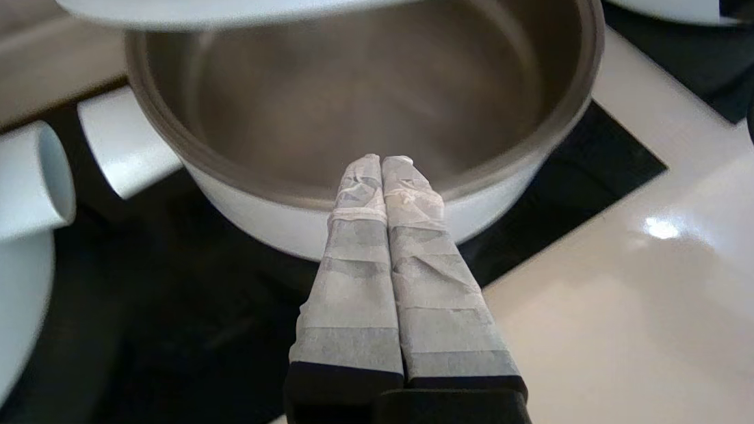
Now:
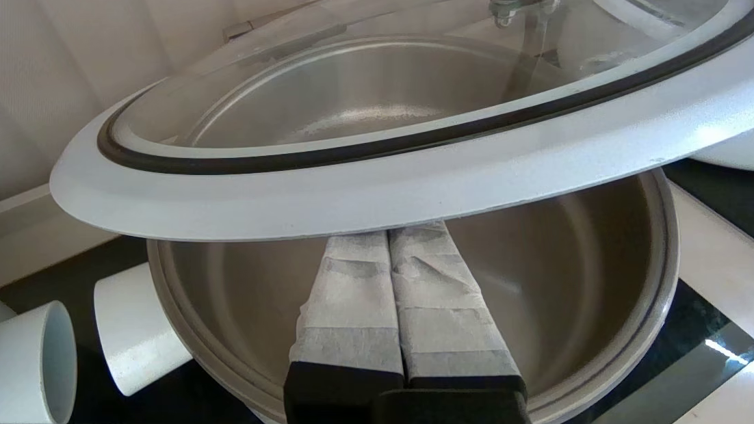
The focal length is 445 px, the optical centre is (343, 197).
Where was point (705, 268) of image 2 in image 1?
[633, 107]
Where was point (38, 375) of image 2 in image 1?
[41, 176]
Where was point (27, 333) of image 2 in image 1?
[24, 145]
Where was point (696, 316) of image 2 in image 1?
[618, 145]
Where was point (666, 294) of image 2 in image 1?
[580, 95]
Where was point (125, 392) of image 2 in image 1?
[120, 194]
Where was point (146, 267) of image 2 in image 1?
[126, 91]
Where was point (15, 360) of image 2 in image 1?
[18, 165]
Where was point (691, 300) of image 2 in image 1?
[616, 133]
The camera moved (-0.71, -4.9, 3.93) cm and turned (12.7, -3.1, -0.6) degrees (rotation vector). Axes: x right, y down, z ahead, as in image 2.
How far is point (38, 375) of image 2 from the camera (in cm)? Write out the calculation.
Match in image 1: (41, 176)
Lens distortion: small
Corrected for the turn = (41, 176) rotated by (-12.7, 3.1, 0.6) degrees = (71, 271)
Shift in y = 271 − 375 = -104 px
Pixels from centre = 271 − 197 = 74 px
Depth = (focal length × move down − pixels from centre × move ahead) / shift = (445 × (-4.9) − 74 × 3.93) / (-104) = (-2180.5 − 290.82) / (-104) = -2471.32 / (-104) = 23.8 cm
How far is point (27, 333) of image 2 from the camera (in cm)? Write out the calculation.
Match in image 1: (24, 145)
Lens distortion: small
Corrected for the turn = (24, 145) rotated by (-12.7, 3.1, 0.6) degrees = (60, 241)
Shift in y = 241 − 333 = -92 px
Pixels from centre = 241 − 197 = 44 px
Depth = (focal length × move down − pixels from centre × move ahead) / shift = (445 × (-4.9) − 44 × 3.93) / (-92) = (-2180.5 − 172.92) / (-92) = -2353.42 / (-92) = 25.6 cm
